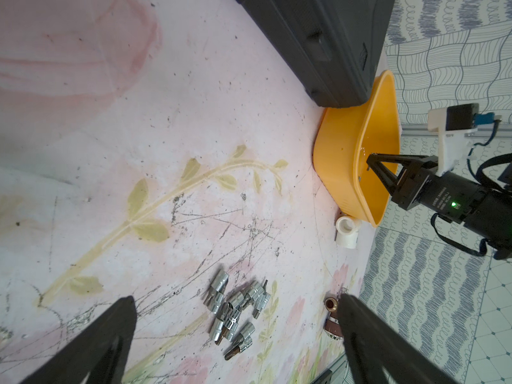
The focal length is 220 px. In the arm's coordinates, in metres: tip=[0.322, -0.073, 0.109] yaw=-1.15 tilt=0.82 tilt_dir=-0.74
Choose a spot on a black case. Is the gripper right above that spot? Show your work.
Black case: pixel (327, 36)
Going straight down, the gripper lands at: (149, 243)
Offset right in the image: about 0.132 m
Offset up in the image: about 0.150 m
Image right, in the arm's axes = (cos(yaw), sin(yaw)) = (cos(-1.15), sin(-1.15)) = (0.408, -0.913)
Image up, in the arm's axes = (-sin(yaw), cos(yaw)) = (0.913, 0.408)
Move = offset right * image right + offset up * image up = 0.132 * (0.408, -0.913) + 0.150 * (0.913, 0.408) = (0.191, -0.059) m
Goal = tip + move = (0.322, -0.073) + (0.191, -0.059) = (0.513, -0.132) m
Distance to move = sqrt(0.191^2 + (-0.059)^2) = 0.200 m
Lined up (within 0.02 m)? 0.200 >= 0.02, so no
